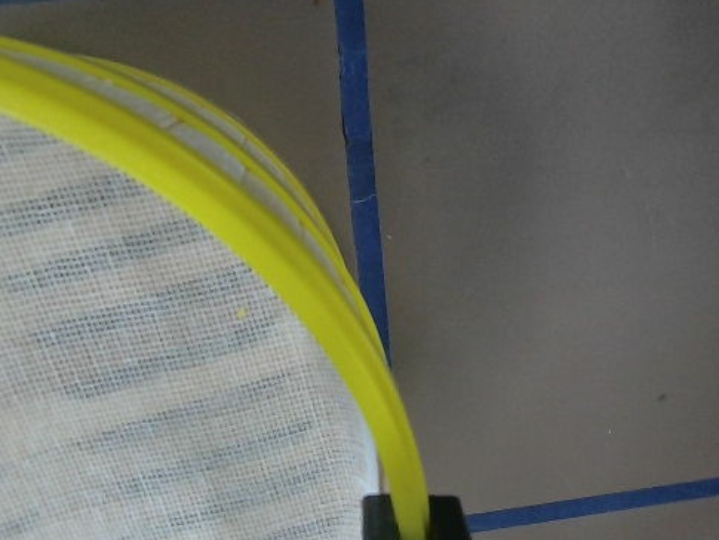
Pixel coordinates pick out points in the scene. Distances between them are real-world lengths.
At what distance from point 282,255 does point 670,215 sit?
0.210 meters

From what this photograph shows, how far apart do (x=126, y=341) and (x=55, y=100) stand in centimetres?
7.6

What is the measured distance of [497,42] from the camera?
0.813ft

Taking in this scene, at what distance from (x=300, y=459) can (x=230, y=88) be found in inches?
5.31

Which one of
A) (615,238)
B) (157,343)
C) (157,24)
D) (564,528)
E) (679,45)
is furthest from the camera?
(564,528)

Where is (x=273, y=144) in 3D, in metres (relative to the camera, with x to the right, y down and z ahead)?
(-0.031, -0.045, 0.250)

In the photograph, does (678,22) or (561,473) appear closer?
(678,22)

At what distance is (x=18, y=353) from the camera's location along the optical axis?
0.165 metres

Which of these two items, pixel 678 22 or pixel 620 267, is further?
pixel 620 267

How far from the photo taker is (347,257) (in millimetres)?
266

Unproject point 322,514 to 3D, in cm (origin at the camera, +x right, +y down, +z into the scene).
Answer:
(-0.9, 6.2, 17.4)

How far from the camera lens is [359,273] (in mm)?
268

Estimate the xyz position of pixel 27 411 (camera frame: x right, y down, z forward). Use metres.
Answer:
(-0.082, 0.035, 0.170)

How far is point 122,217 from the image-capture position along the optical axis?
0.154m

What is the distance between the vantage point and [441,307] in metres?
0.276

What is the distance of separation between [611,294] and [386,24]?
140mm

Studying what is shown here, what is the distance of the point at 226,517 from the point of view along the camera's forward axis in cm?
17.8

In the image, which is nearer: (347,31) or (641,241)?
(347,31)

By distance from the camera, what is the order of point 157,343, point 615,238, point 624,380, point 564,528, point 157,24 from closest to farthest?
point 157,343 < point 157,24 < point 615,238 < point 624,380 < point 564,528

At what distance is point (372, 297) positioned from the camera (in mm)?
272

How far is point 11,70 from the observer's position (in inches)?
3.88

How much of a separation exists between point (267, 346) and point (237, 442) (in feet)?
0.092
